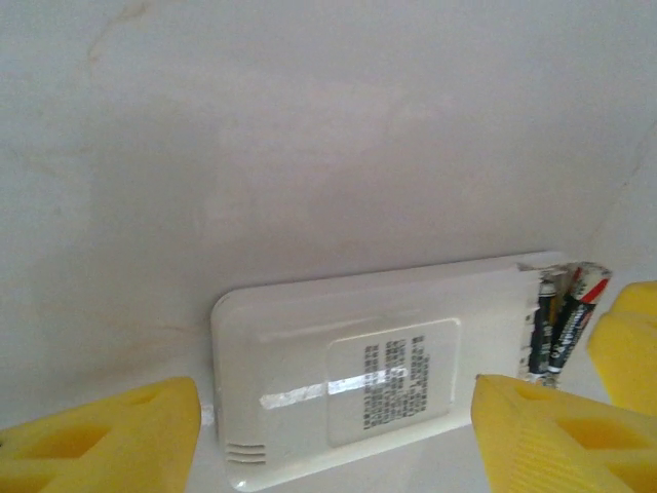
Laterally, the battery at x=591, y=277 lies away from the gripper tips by 8.7 cm right.
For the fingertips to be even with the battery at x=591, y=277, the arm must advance 4.9 cm.
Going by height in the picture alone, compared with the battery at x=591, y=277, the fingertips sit lower.
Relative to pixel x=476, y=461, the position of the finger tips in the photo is higher.
